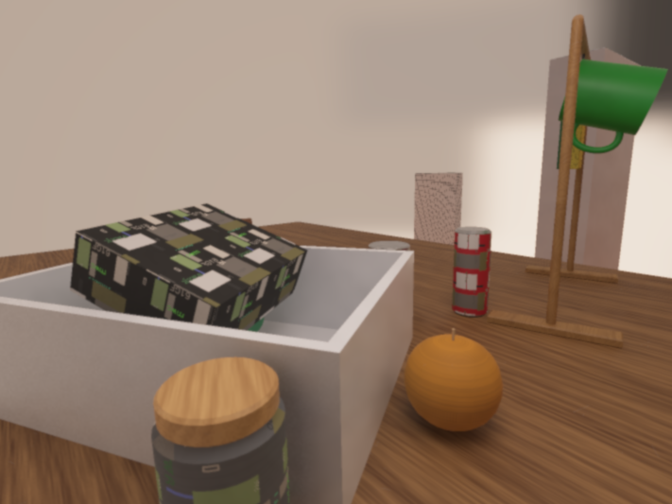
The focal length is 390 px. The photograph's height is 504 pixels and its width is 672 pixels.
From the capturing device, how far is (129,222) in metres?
0.402

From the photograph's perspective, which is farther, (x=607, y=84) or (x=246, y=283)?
(x=607, y=84)

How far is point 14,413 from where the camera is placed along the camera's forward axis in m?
0.356

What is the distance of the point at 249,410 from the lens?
0.617 feet

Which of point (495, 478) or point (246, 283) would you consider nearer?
point (495, 478)

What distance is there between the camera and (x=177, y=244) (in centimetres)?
39.4

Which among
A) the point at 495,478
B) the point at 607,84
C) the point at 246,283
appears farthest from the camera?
the point at 607,84

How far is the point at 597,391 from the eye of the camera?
0.398 m

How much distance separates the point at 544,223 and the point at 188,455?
76.77 inches

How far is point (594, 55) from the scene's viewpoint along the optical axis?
5.149 feet

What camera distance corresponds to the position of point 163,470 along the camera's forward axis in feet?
0.618

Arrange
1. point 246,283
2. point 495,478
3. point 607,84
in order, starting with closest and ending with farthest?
point 495,478
point 246,283
point 607,84

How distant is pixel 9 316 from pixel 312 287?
1.094ft

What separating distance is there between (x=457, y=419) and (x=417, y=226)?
2.616 meters

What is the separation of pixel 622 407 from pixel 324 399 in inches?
12.29

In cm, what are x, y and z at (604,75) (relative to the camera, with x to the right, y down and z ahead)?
(37.4, -24.7, 54.2)

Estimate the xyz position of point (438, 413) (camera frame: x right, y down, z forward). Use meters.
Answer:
(0.082, 0.131, 0.317)

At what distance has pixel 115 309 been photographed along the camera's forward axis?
14.14 inches

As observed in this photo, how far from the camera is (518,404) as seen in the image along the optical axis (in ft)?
1.239

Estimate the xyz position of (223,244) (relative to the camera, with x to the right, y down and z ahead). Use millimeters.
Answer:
(-127, -8, 430)

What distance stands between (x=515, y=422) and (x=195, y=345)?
0.938ft

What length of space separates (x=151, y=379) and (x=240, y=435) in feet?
0.442
